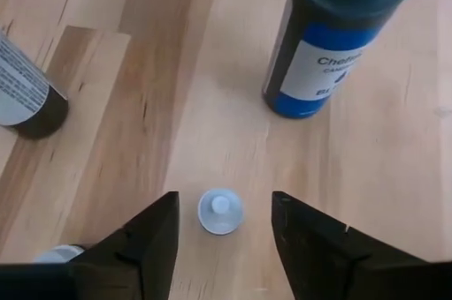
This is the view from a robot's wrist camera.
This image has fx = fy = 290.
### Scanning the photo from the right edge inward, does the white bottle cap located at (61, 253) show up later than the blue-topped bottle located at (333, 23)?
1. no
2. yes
2

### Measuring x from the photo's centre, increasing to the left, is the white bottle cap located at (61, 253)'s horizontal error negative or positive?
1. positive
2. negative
1

